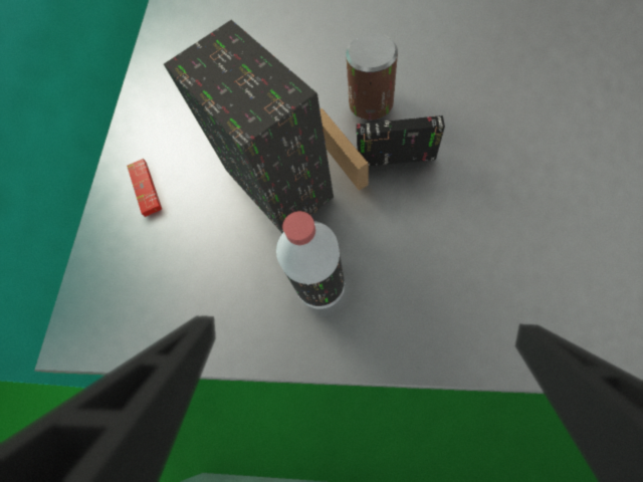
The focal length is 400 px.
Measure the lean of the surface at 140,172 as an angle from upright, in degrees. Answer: ~90 deg
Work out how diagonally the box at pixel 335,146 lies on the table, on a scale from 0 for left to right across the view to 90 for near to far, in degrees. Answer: ~58 deg
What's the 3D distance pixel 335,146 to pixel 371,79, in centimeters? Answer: ~10.6 cm
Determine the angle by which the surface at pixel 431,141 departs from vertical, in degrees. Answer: ~0 deg
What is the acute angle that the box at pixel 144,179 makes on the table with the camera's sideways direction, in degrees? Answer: ~65 deg
